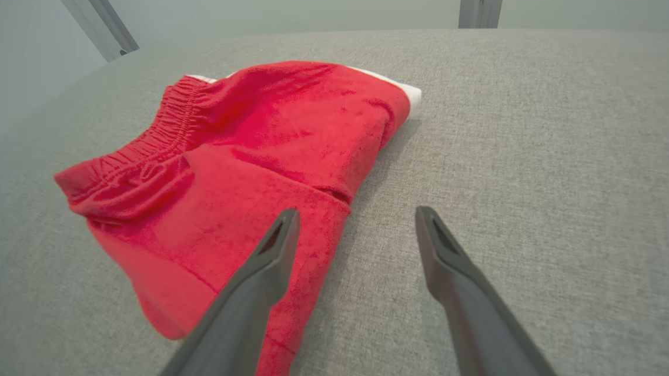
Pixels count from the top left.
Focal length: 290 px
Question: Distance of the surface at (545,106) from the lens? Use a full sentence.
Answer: The depth at the surface at (545,106) is 19.0 cm.

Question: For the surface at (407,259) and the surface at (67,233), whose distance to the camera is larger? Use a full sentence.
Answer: Of the surface at (407,259) and the surface at (67,233), the more distant from the viewpoint is the surface at (67,233).

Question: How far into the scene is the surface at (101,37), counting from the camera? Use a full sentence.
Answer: The depth of the surface at (101,37) is 82.6 cm.

